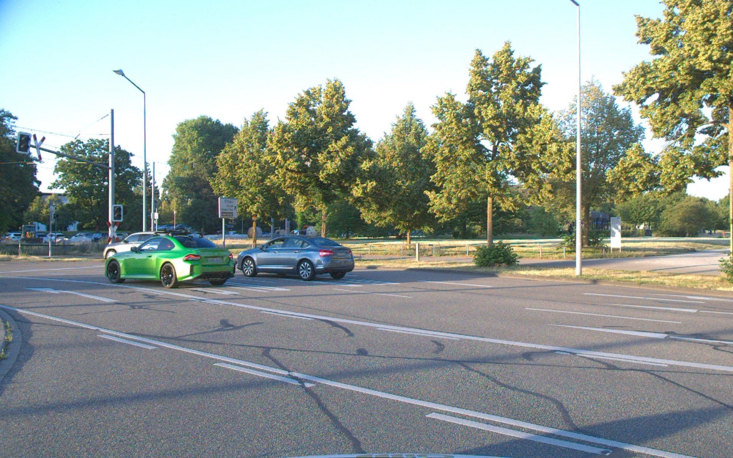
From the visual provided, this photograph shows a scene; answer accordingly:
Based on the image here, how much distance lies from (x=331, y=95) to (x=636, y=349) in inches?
1050

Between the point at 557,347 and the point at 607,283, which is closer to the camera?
the point at 557,347

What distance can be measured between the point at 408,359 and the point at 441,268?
19.1 metres

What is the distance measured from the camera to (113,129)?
37170 millimetres

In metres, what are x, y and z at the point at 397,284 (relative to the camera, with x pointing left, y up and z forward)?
(-0.77, -1.75, 19.05)

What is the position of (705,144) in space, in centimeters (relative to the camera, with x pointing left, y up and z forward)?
(-1131, 262, 2096)

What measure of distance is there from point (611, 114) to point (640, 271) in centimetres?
1107

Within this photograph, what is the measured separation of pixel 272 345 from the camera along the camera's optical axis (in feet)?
27.7

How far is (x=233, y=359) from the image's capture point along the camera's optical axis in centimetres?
745

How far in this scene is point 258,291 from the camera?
16293 millimetres

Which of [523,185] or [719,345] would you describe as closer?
[719,345]

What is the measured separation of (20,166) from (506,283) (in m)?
54.5

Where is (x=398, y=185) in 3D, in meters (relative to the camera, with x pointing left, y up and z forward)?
(-1.38, 2.05, 33.19)

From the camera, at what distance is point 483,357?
774 centimetres

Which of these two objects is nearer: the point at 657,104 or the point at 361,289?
the point at 361,289

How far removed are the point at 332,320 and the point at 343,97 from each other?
2383 centimetres

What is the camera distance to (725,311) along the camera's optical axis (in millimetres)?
13085

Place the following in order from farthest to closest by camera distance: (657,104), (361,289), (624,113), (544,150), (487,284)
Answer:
(624,113)
(544,150)
(657,104)
(487,284)
(361,289)

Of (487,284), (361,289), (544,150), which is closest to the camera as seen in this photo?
(361,289)

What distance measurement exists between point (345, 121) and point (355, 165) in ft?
7.63

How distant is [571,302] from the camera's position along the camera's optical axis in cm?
1452

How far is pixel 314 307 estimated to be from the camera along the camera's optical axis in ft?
42.0

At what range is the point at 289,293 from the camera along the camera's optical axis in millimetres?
15753
